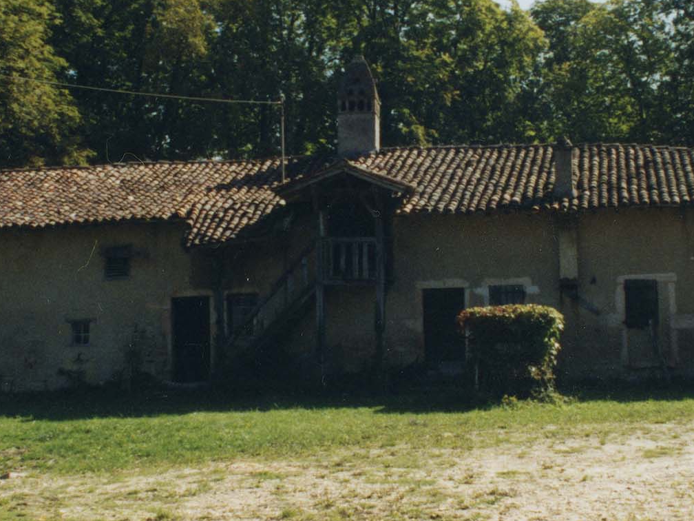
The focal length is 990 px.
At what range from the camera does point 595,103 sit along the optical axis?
121ft

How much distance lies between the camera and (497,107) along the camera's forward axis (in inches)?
1442

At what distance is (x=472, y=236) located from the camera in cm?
2113

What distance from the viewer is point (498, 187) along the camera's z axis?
21467mm

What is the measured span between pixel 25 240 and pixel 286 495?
572 inches

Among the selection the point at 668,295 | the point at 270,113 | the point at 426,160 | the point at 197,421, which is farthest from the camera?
the point at 270,113

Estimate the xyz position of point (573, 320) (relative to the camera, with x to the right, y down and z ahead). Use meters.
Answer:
(4.75, 1.25, 20.45)

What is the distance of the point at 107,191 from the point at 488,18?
1750cm

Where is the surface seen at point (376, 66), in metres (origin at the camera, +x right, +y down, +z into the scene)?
(1.09, -6.94, 35.17)

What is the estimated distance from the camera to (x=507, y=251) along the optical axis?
20.9 metres

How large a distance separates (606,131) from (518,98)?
11.7 feet

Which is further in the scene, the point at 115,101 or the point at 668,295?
the point at 115,101

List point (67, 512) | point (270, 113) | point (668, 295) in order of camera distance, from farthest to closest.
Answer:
point (270, 113)
point (668, 295)
point (67, 512)

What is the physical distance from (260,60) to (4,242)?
15482 mm

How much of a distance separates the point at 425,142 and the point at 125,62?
39.8 feet

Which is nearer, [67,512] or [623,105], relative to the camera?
[67,512]

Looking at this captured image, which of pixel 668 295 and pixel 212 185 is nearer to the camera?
pixel 668 295

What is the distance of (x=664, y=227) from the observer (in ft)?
66.3

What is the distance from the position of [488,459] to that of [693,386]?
881 centimetres

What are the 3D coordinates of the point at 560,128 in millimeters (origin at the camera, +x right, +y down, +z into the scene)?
(8091, -5005, 37030)

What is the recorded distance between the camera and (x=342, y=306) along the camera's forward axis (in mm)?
21633

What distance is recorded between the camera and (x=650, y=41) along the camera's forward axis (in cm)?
3585

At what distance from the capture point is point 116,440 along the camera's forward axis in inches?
579
